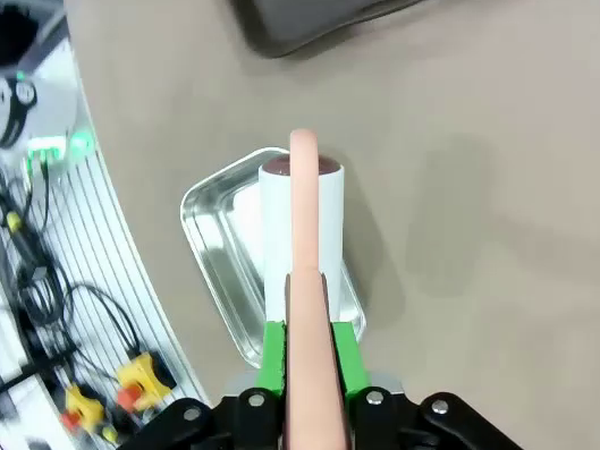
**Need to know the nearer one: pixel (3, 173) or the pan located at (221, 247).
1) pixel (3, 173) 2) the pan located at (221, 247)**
2)

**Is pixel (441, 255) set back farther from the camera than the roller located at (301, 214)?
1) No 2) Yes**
2)

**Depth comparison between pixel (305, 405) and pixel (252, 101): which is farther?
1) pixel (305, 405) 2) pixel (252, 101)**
2)

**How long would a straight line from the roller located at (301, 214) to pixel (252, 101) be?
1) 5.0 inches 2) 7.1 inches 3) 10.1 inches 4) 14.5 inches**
3)

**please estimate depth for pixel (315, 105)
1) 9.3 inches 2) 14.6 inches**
2)

